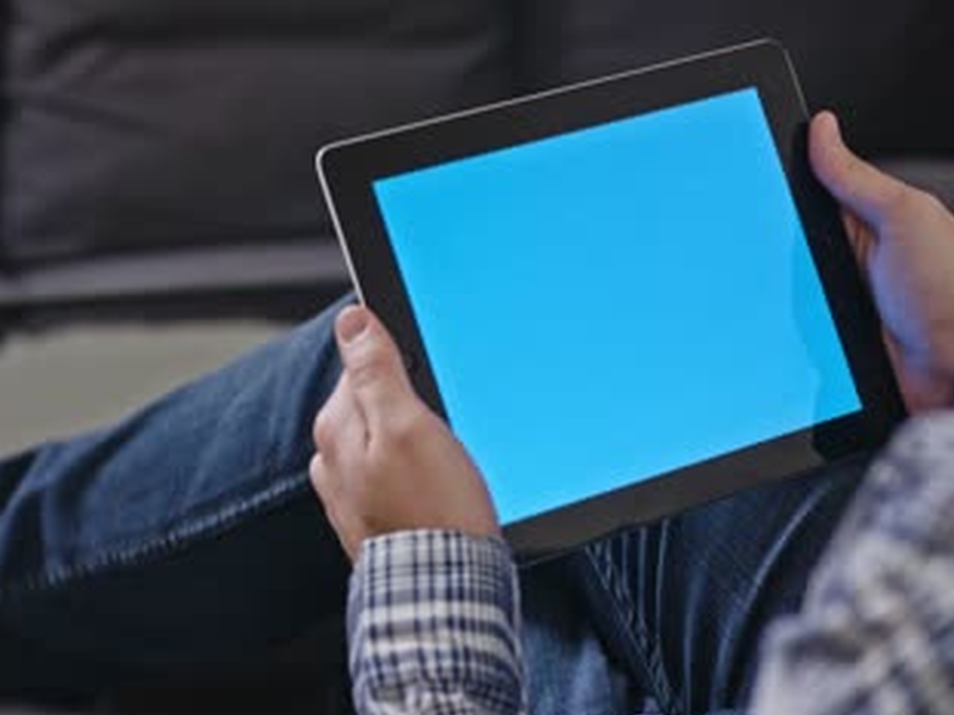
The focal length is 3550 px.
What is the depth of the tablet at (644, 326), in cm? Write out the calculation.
Edges: (398, 352), (838, 205)
Physical span ≈ 21.3 cm
Span in the image = √((838 − 398)² + (352 − 205)²) = 464 px
Distance = focal length × physical span / span in the image = 3550 × 21.3 / 464 = 163.0 cm
